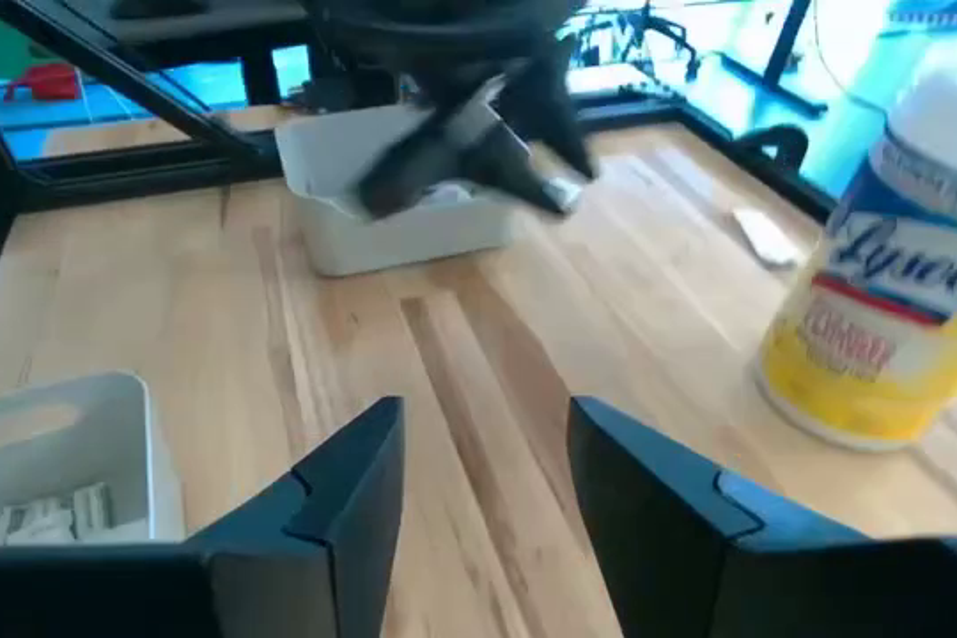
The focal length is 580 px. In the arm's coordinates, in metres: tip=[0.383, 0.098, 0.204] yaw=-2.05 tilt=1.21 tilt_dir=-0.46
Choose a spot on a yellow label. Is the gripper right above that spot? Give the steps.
Yellow label: pixel (872, 303)
Spot straight below the gripper: below the picture
Gap right in the picture ~ 0.210 m
Gap up in the picture ~ 0.161 m
Picture right, in the arm's axes = (cos(yaw), sin(yaw)) = (cos(-2.05), sin(-2.05)) = (-0.461, -0.887)
Picture up, in the arm's axes = (-sin(yaw), cos(yaw)) = (0.887, -0.461)
Move = gap right * picture right + gap up * picture up = 0.210 * (-0.461, -0.887) + 0.161 * (0.887, -0.461) = (0.046, -0.260) m
Target = tip + move = (0.383, 0.098) + (0.046, -0.260) = (0.429, -0.162) m
Distance to move = sqrt(0.046**2 + (-0.260)**2) = 0.264 m
Lined up (within 0.02 m)? 0.264 >= 0.02, so no
